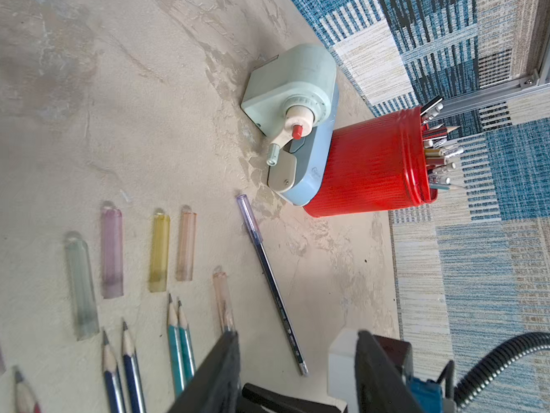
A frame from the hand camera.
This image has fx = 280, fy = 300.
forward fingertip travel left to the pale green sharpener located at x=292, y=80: 20 centimeters.
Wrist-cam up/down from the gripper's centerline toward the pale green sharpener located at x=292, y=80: Up.
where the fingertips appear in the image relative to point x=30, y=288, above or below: Below.
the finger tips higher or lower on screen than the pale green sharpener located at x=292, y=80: Lower.
